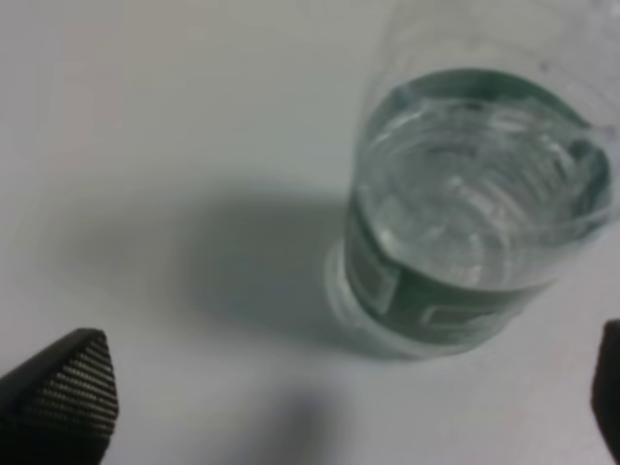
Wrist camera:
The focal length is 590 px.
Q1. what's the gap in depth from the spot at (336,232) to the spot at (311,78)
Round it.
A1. 1 inch.

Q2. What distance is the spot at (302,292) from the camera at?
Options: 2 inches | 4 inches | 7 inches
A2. 7 inches

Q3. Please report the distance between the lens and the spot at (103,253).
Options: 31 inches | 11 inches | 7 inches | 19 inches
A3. 7 inches

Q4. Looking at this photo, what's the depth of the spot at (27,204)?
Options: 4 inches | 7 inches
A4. 7 inches

